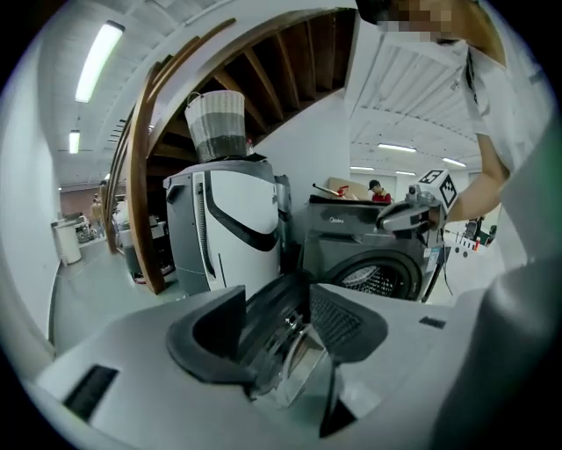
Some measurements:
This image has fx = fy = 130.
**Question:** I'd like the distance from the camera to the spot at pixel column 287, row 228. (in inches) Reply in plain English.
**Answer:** Around 57.4 inches.

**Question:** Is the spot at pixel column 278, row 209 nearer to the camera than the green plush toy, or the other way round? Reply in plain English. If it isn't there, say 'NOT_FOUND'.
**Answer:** NOT_FOUND

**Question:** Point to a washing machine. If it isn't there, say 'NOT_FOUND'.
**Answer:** column 379, row 264

